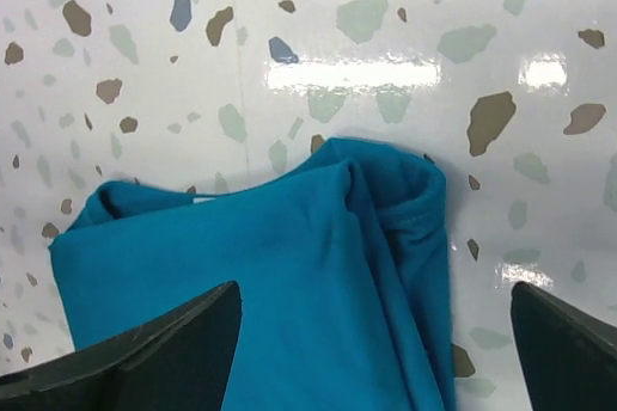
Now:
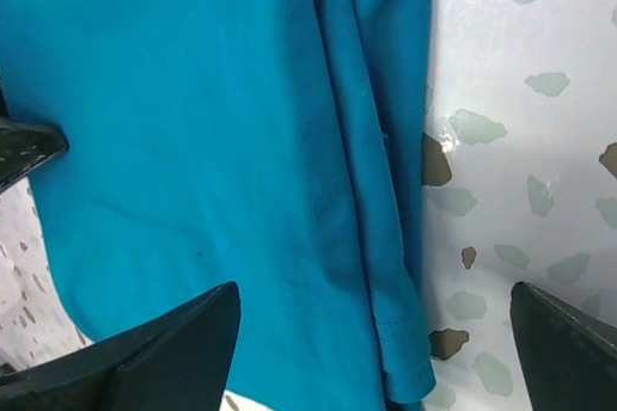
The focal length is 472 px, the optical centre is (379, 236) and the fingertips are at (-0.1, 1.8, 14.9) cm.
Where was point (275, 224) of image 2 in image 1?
out of view
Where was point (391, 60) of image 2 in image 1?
[426, 302]
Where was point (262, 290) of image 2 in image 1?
out of view
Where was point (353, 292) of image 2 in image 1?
out of view
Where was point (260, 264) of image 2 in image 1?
out of view
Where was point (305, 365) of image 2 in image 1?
out of view
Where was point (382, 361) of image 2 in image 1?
out of view
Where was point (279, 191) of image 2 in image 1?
[348, 402]
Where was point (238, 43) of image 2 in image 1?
[315, 303]
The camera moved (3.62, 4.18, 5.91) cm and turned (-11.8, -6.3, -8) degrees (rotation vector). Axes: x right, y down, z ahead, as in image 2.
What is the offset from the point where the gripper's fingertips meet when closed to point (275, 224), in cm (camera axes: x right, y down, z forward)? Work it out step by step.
Same point in image 1: out of view, so can't triangulate
Depth by eye ≈ 15.8 cm
Right of the camera = (x - centre x) · depth / focal length = (275 - 379) · 15.8 / 472 = -3.5 cm
Down from the camera = (y - centre y) · depth / focal length = (224 - 236) · 15.8 / 472 = -0.4 cm
From the fingertips = (right, down, depth) - fingertips = (-3.5, -0.4, 15.8) - (-0.1, 1.8, 14.9) = (-3.4, -2.2, 0.9) cm
Between the fingers? no
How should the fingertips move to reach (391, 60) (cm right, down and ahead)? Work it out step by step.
Same point in image 1: (426, 302)
Lens distortion: small
With the camera's turn undone = (426, 302) rotated by (11.8, 6.3, 8) degrees = (476, 214)
Parallax in y = 214 - 60 = 154 px
Pixels from centre = 214 - 236 = -22 px
Depth = (focal length · move down - pixels from centre · move ahead) / parallax = (472 · 4.18 - (-22) · 5.91) / 154 = (1972.96 - (-130.02)) / 154 = 2102.98 / 154 = 13.7 cm
Right of the camera = (x - centre x) · depth / focal length = (391 - 379) · 13.7 / 472 = 0.3 cm
Down from the camera = (y - centre y) · depth / focal length = (60 - 236) · 13.7 / 472 = -5.1 cm
From the fingertips = (right, down, depth) - fingertips = (0.3, -5.1, 13.7) - (-0.1, 1.8, 14.9) = (0.4, -6.9, -1.2) cm
Between the fingers? no
